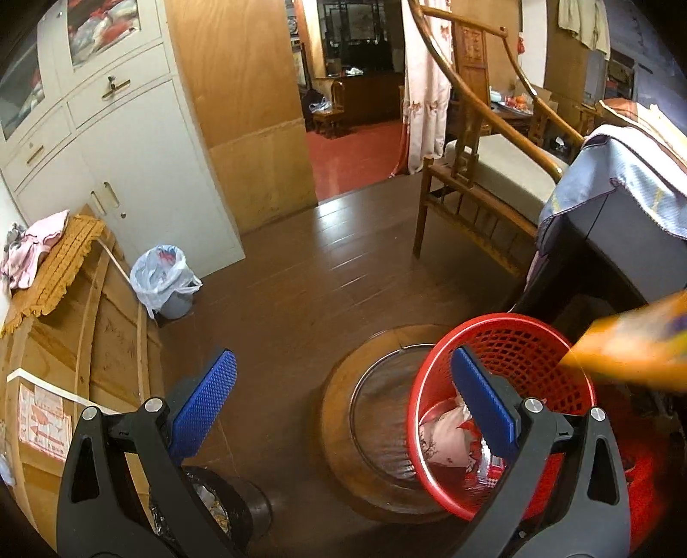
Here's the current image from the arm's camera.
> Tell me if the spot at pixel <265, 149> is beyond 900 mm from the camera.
yes
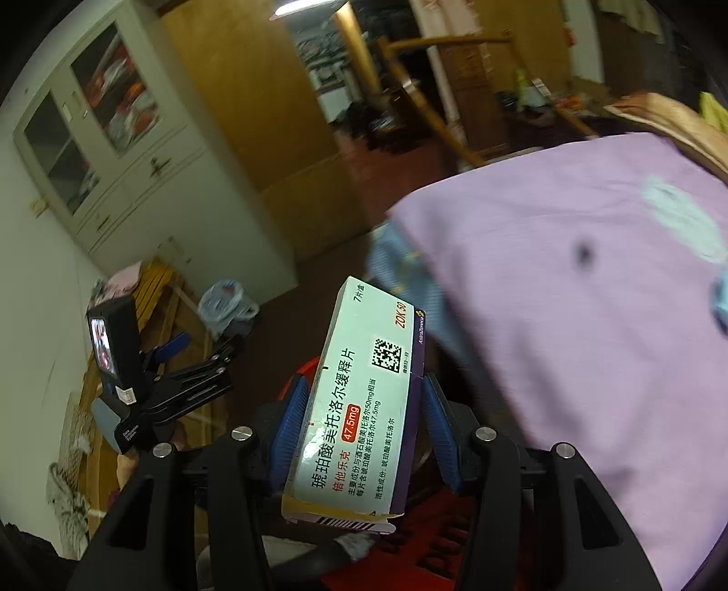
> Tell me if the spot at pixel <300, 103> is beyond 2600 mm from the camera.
no
